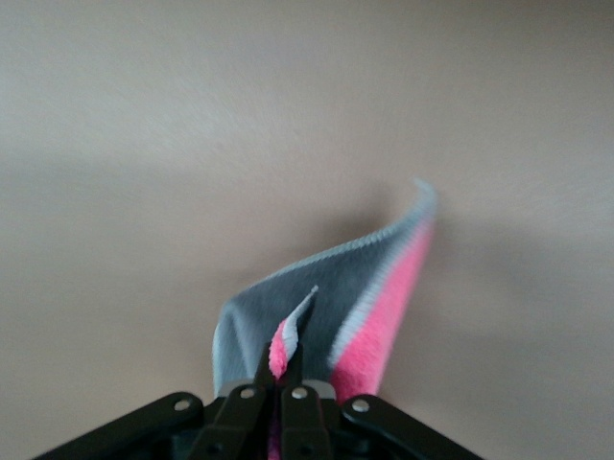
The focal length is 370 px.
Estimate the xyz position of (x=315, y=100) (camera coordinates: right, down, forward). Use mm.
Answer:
(3, -76, 214)

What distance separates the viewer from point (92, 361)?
0.829 feet

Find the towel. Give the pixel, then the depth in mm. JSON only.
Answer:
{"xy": [326, 306], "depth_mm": 208}

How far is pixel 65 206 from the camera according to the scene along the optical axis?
9.33 inches

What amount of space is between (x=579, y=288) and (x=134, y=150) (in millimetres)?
281

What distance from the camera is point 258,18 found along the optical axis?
210 millimetres

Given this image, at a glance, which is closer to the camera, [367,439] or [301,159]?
[367,439]

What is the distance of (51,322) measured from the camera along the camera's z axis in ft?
0.823

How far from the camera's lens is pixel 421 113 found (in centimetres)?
21.0

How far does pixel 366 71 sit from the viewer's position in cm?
20.9

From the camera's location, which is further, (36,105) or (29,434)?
(29,434)

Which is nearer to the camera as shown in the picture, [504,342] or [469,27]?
[469,27]

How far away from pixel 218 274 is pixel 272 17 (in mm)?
156

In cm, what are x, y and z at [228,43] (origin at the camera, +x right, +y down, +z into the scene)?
(-4.7, -10.9, 21.3)

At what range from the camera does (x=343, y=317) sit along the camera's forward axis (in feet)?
0.659

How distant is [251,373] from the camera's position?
203 mm

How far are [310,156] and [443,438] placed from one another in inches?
6.35

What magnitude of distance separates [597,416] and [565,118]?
182 mm
